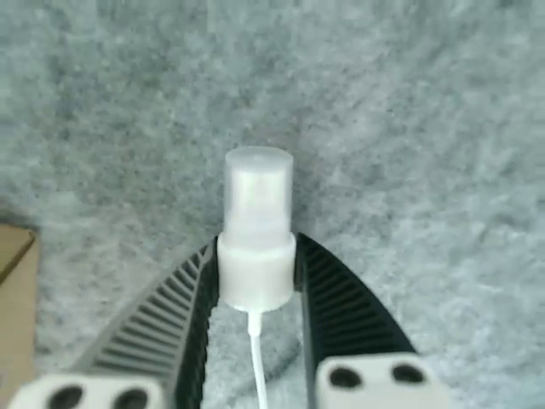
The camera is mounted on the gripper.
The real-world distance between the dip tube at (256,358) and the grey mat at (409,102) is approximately 10.2 centimeters.
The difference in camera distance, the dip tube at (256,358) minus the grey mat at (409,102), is 3.9 centimeters.
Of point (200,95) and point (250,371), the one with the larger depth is point (250,371).
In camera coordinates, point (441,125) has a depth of 10.7 centimeters.
